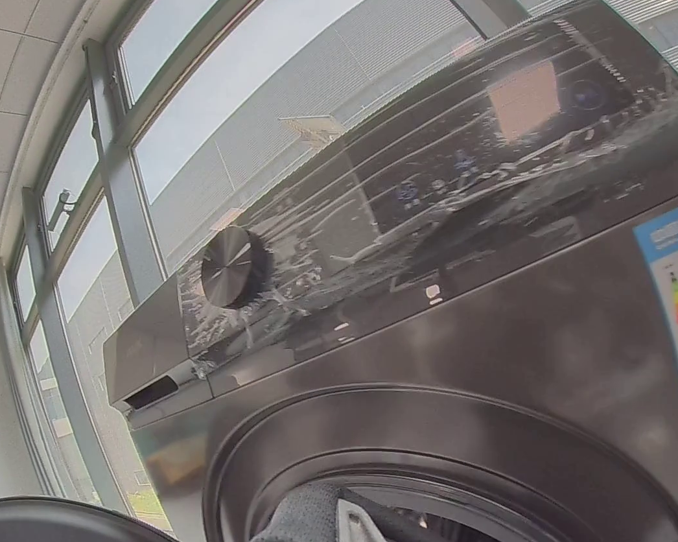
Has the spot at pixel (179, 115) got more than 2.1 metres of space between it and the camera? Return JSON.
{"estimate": false}
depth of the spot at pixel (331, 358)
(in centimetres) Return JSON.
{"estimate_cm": 20.5}
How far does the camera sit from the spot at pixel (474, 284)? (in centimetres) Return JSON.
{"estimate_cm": 16.6}
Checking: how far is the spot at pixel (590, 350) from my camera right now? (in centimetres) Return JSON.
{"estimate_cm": 14.0}
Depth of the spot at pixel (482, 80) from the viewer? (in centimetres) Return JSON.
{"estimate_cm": 16.8}
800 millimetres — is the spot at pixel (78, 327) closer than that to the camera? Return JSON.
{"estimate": false}
